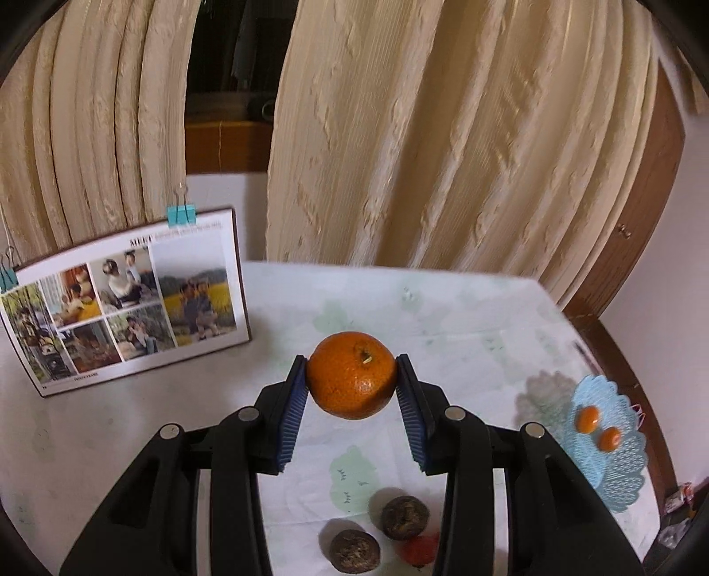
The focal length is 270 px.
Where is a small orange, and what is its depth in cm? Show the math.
Position in the image: (350, 371)
Edges: (306, 375), (395, 375)
Span in pixels = 395 − 306 = 89 px
Physical span ≈ 3.6 cm
Distance = focal length × physical span / span in pixels = 270 × 3.6 / 89 = 10.9 cm
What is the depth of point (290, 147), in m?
0.442
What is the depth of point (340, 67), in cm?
36.3
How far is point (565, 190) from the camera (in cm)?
59.9
